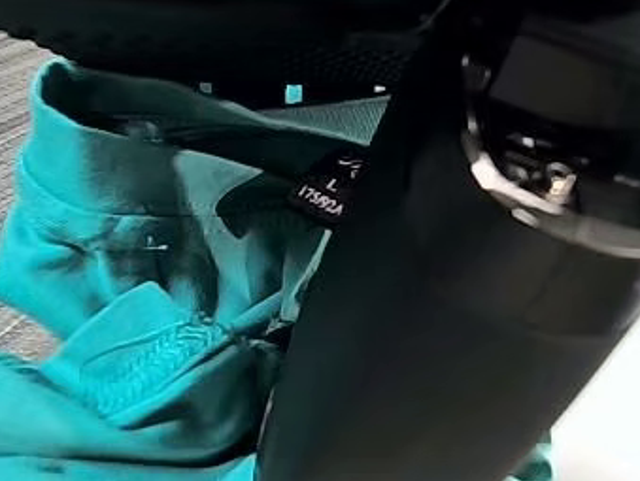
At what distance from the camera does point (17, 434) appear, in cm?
9.2 centimetres.
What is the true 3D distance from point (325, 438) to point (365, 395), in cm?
0.9 centimetres.
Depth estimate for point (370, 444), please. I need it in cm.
6.6 centimetres.
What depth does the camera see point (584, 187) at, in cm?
5.2 centimetres.
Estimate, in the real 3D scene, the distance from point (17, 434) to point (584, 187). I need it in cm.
8.9 centimetres.
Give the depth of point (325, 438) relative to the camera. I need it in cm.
6.8 centimetres.
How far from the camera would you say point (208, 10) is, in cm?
5.8 centimetres.
